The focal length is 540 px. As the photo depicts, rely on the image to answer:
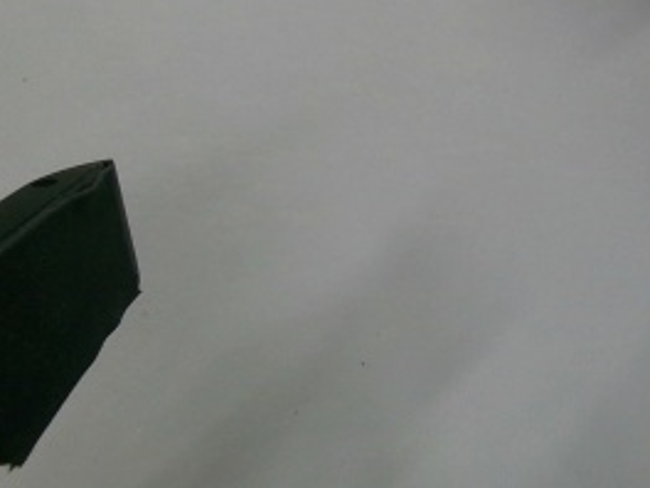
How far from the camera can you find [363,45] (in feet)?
0.743

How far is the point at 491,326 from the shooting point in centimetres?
16.8

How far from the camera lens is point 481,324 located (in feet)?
0.553

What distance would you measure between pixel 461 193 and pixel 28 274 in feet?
0.502

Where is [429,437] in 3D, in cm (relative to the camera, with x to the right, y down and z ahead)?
(3.0, 5.5, 15.1)

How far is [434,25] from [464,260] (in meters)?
0.119

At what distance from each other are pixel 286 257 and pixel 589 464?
110mm

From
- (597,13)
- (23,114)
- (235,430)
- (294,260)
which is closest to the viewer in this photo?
(235,430)

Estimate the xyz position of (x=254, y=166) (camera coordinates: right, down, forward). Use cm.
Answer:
(-2.5, -2.8, 19.4)

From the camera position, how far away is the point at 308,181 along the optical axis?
192mm

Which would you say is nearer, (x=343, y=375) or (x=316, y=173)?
(x=343, y=375)

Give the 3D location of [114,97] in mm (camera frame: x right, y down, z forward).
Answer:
(-79, -55, 206)

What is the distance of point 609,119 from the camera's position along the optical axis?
0.215 meters

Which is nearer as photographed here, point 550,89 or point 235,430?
point 235,430

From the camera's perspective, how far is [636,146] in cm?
20.8

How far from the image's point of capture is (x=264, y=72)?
21.6 centimetres

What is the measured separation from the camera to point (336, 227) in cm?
18.3

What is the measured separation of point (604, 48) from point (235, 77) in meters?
0.169

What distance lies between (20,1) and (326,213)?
6.31 inches

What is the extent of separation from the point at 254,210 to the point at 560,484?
125 mm

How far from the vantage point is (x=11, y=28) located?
220mm

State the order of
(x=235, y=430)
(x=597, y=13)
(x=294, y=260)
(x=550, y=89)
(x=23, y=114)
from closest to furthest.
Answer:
(x=235, y=430), (x=294, y=260), (x=23, y=114), (x=550, y=89), (x=597, y=13)
